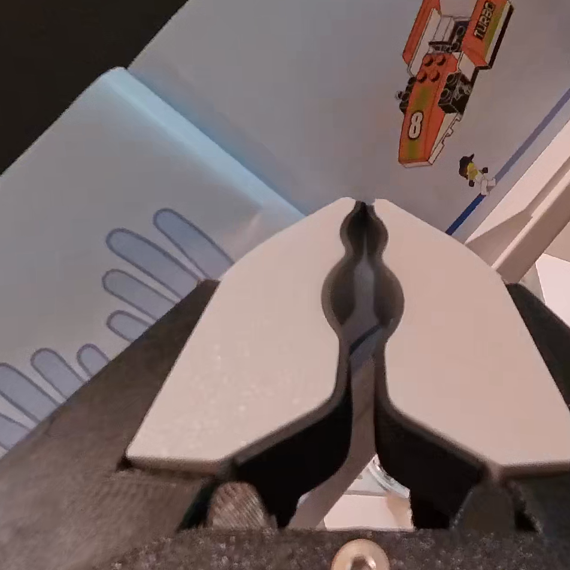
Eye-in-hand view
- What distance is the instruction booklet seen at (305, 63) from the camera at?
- 12.6 cm
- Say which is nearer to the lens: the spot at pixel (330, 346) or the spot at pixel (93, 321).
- the spot at pixel (330, 346)
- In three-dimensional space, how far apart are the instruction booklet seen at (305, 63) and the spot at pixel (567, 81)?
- 8.4 cm
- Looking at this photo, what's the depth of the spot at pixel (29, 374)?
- 13.3 cm
